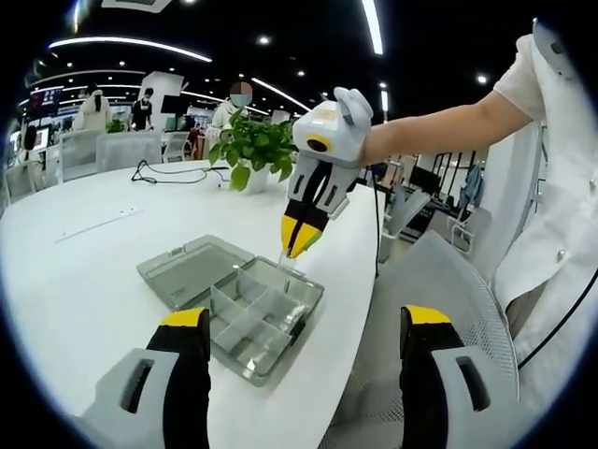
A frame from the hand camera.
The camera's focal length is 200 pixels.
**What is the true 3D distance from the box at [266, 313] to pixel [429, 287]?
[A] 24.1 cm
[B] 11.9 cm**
A

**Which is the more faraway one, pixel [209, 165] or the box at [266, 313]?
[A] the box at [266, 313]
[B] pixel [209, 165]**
B

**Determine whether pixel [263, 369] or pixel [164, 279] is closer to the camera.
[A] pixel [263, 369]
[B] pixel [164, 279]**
A

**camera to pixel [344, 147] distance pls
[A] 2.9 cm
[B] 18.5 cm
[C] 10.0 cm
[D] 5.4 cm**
B

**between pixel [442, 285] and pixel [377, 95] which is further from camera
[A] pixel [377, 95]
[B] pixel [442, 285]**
A

